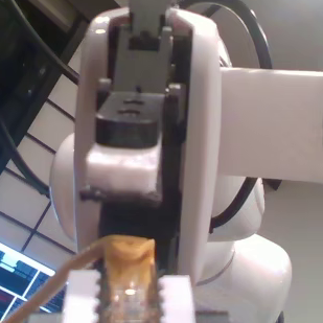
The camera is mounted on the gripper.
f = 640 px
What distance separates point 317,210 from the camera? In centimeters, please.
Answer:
305.3
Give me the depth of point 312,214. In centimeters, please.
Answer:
305.0
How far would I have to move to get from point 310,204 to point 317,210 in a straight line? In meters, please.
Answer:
0.048
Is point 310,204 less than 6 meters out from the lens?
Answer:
Yes.
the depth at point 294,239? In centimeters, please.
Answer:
303.4
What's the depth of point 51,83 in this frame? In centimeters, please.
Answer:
315.6
